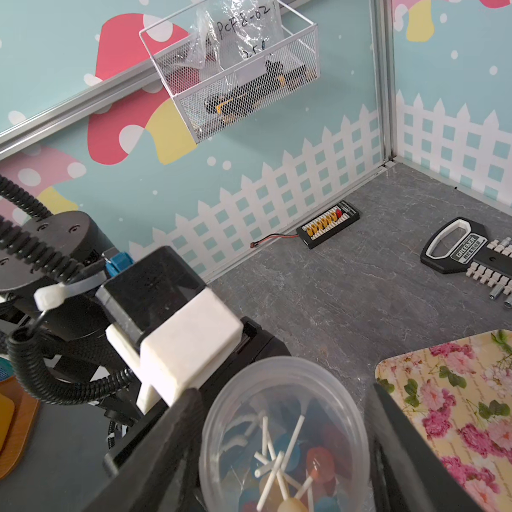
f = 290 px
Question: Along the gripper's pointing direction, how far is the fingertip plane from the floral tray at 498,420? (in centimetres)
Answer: About 17.9 cm along the axis.

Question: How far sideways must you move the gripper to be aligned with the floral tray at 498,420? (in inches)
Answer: Roughly 11.1 in right for the floral tray at 498,420.

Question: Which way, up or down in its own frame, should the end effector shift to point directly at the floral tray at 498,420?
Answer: For pointing at the floral tray at 498,420, the required vertical shift in the gripper's frame is down.

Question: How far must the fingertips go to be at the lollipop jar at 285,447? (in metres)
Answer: Looks like 0.012 m.

